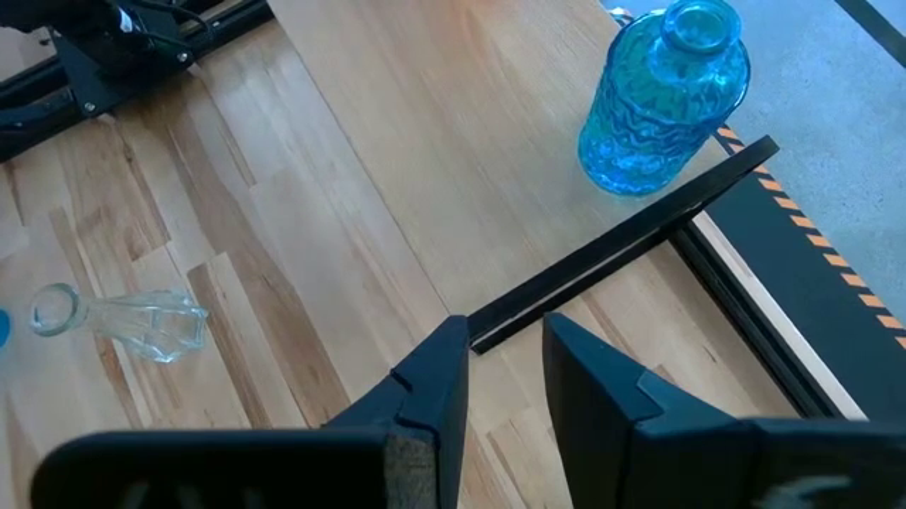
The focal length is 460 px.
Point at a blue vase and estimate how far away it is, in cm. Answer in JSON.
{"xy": [674, 79], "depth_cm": 19.1}
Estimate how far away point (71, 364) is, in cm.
43.1
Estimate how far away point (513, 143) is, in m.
0.29
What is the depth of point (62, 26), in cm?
41.1
